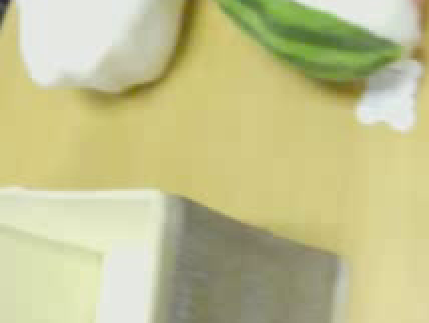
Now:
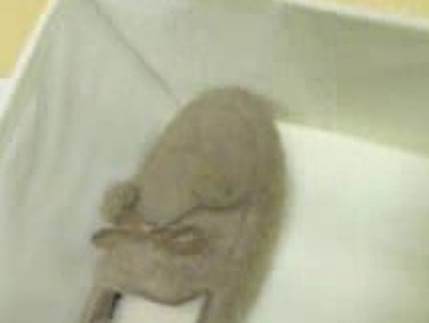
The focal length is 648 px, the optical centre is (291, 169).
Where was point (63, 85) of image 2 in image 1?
out of view
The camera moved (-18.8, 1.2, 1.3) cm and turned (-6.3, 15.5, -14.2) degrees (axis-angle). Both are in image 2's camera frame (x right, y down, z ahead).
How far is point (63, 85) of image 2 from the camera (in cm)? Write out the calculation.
In image 1: out of view, so can't triangulate
Depth ≈ 25.9 cm
